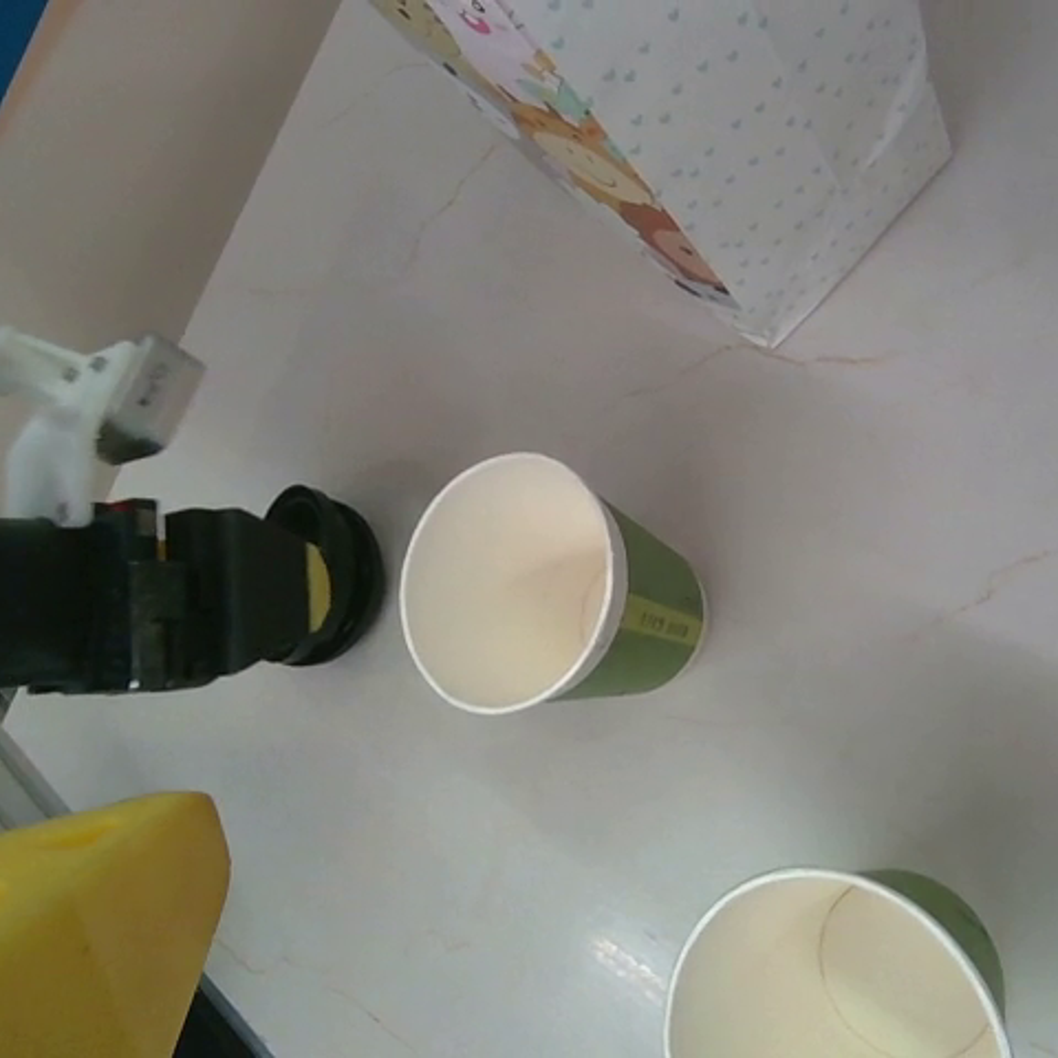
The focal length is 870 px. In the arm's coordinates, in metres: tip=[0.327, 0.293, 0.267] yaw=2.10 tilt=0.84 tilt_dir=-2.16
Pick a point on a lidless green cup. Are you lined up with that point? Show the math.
Lidless green cup: pixel (538, 596)
Spot straight below the gripper: (958, 790)
Error right in the picture ≈ -0.157 m
Error up in the picture ≈ 0.077 m
Picture right, in the arm's axes = (cos(yaw), sin(yaw)) = (cos(2.10), sin(2.10)) = (-0.505, 0.863)
Picture up, in the arm's axes = (-sin(yaw), cos(yaw)) = (-0.863, -0.505)
Move = error right × picture right + error up × picture up = -0.157 × (-0.505, 0.863) + 0.077 × (-0.863, -0.505) = (0.013, -0.174) m
Goal = tip + move = (0.327, 0.293) + (0.013, -0.174) = (0.340, 0.119) m
Distance to move = √(0.013² + (-0.174)²) = 0.174 m
Lined up (within 0.02 m)? 0.174 ≥ 0.02, so no
